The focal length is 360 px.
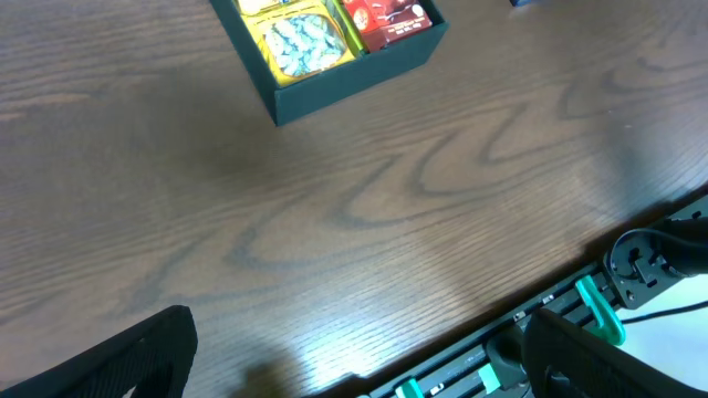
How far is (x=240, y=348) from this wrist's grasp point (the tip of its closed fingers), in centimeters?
30.0

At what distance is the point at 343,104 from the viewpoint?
1.380ft

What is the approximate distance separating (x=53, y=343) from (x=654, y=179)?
0.712 meters

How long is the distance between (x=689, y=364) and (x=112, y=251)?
0.662m

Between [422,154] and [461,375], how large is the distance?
0.795 ft

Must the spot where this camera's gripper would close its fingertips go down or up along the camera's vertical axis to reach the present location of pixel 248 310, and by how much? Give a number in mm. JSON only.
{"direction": "down", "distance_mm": 76}

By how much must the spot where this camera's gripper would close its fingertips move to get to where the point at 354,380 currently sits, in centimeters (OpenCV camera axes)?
(-0.1, 14.9, 26.6)

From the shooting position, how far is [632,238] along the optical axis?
1.392ft

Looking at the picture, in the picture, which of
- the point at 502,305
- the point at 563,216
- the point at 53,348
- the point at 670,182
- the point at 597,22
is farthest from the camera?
the point at 597,22

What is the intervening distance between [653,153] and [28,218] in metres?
0.741

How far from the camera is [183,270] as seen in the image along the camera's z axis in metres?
0.355

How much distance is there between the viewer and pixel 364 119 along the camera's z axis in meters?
0.422

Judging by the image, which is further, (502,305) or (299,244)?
(502,305)

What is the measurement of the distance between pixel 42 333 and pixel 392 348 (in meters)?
0.329

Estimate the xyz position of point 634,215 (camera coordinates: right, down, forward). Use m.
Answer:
(0.361, 0.020, 0.461)

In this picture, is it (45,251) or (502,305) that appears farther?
(502,305)

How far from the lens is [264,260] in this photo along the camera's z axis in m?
0.370

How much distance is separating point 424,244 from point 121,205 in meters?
0.318

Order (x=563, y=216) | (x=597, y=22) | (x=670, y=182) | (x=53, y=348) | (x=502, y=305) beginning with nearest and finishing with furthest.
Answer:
(x=53, y=348)
(x=502, y=305)
(x=563, y=216)
(x=670, y=182)
(x=597, y=22)

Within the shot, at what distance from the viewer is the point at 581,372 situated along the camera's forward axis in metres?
0.072

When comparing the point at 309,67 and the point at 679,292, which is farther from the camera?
the point at 679,292

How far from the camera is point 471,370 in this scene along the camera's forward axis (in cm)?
36.5

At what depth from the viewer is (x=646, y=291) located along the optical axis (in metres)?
0.414

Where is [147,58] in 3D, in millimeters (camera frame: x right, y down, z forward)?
(-230, -157, 392)

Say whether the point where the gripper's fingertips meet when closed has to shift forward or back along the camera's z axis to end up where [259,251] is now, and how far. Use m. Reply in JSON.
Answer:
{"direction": "forward", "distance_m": 0.276}

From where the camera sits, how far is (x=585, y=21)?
51.5 centimetres

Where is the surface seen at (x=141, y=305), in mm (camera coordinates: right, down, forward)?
(-207, 102, 342)
